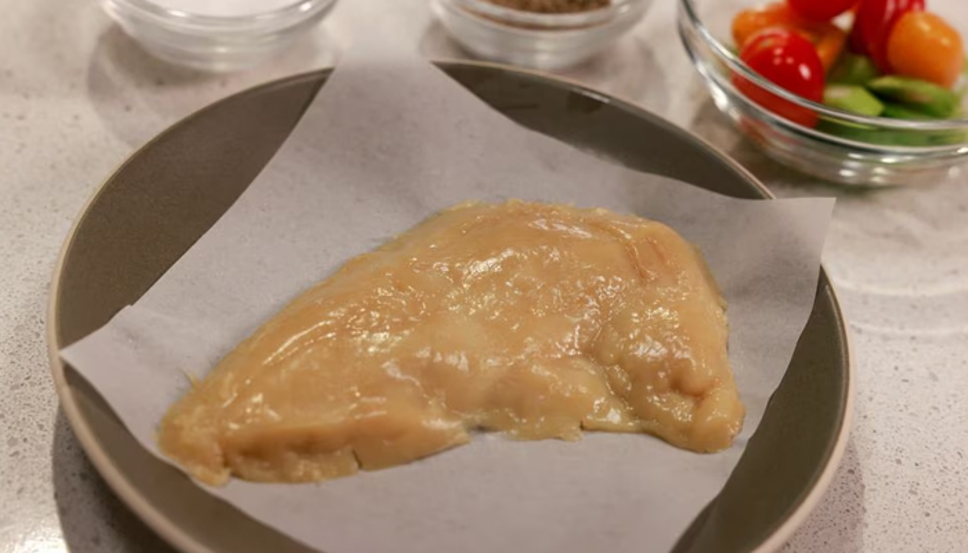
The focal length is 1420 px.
the pale raw meat length = 16.1 centimeters
the orange cherry tomato located at (925, 49) grasp width = 2.8 centimeters
required jaw opening for the red cherry tomato located at (783, 72) = 2.9 centimeters
deeper of the pale raw meat and the orange cherry tomato located at (925, 49) = the orange cherry tomato
